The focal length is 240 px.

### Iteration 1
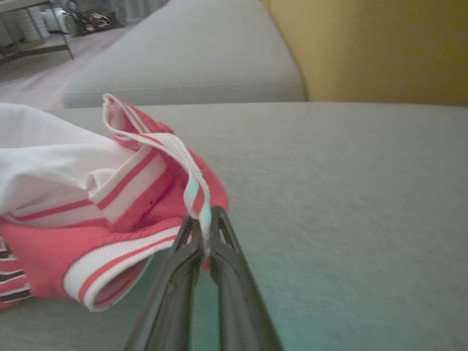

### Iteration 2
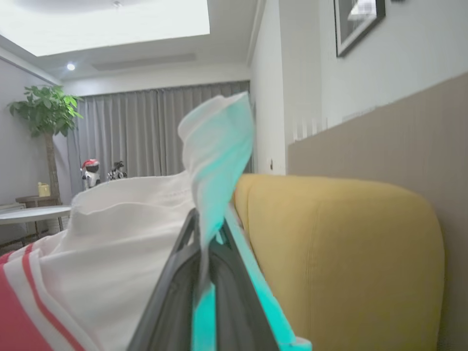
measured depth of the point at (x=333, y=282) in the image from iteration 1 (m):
0.14
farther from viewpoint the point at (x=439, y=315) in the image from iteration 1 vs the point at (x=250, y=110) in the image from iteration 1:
point at (x=250, y=110) in the image from iteration 1
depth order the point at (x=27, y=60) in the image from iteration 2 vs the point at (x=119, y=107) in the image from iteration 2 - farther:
point at (x=119, y=107) in the image from iteration 2
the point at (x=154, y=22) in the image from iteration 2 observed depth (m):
2.67
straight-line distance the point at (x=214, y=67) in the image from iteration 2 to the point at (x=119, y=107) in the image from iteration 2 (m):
1.64
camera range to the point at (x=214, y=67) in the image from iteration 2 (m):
3.79
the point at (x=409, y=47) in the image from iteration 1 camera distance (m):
0.41
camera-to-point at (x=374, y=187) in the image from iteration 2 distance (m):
0.57
